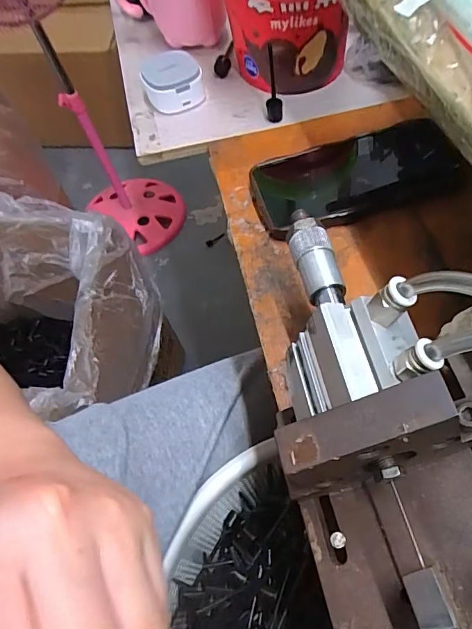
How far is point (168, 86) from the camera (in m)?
0.412
